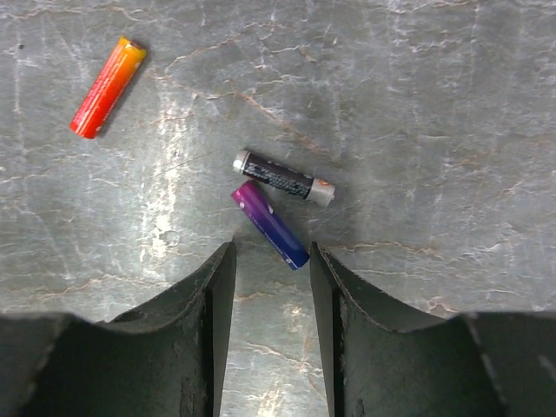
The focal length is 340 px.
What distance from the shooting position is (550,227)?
0.479 ft

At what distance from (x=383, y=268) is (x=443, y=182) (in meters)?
0.04

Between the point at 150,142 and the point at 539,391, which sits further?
the point at 150,142

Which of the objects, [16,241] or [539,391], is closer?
[539,391]

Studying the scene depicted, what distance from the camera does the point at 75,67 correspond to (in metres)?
0.14

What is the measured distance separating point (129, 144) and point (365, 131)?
0.10 meters

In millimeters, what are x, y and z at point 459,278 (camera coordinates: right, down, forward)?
(83, 31, 153)

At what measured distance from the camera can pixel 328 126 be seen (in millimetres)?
140

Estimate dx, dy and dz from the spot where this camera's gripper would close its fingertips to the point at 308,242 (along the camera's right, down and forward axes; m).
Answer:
(0.017, -0.003, 0.003)

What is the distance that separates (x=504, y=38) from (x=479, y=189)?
5.9 centimetres

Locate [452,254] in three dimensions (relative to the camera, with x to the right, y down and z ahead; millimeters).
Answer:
(78, 20, 150)

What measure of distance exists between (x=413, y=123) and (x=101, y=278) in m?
0.16

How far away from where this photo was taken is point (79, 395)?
37mm

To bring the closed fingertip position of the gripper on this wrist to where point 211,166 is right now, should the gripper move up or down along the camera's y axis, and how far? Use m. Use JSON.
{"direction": "up", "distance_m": 0.037}

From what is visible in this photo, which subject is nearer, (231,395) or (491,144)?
(491,144)

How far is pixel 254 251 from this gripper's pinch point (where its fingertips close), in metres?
0.009

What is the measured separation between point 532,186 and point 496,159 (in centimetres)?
2.0

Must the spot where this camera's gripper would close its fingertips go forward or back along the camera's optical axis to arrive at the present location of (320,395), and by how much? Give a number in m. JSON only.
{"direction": "forward", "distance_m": 0.020}

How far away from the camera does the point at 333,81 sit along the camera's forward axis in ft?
0.45

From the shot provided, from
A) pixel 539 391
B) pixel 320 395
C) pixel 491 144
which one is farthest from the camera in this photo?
pixel 320 395

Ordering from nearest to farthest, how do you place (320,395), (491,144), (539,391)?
(539,391) < (491,144) < (320,395)

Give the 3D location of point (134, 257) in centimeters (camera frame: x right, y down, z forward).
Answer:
(-6.6, 2.3, 15.7)

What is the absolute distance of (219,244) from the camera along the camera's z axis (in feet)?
0.51

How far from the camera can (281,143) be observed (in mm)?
143

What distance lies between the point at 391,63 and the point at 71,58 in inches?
5.13

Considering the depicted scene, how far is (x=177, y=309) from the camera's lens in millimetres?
80

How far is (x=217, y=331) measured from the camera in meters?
0.10
